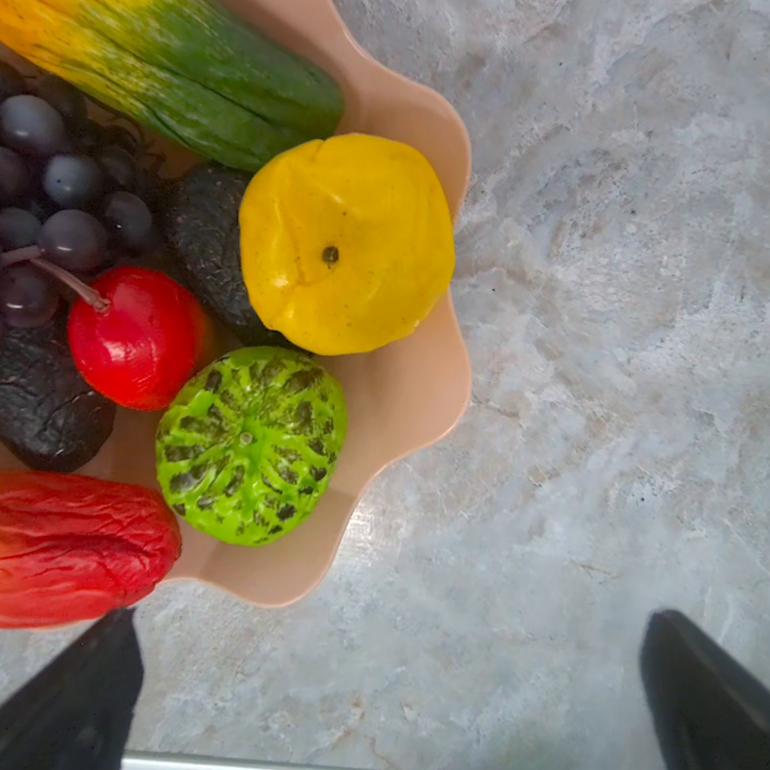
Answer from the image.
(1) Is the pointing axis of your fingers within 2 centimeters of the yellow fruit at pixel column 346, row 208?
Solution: Nope
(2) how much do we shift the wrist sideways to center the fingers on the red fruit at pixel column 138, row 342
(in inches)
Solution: I'd say 3.6 inches left.
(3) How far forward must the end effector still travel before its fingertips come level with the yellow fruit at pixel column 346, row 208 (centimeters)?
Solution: Around 10.0 centimeters forward.
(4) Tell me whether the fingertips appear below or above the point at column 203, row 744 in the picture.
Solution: In the picture, the fingertips are above the point at column 203, row 744.
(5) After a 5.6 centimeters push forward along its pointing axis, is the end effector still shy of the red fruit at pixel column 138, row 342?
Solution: Yep
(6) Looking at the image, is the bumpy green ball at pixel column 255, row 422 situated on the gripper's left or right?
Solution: Going by the photo, left.
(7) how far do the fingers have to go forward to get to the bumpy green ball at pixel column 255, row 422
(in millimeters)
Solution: 93 millimeters.
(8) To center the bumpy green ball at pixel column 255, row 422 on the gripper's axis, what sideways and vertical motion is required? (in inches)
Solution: It's 2.1 inches left and 0.9 inches down in the gripper's frame.
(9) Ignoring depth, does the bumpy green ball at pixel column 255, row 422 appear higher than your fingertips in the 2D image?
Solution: Yep.
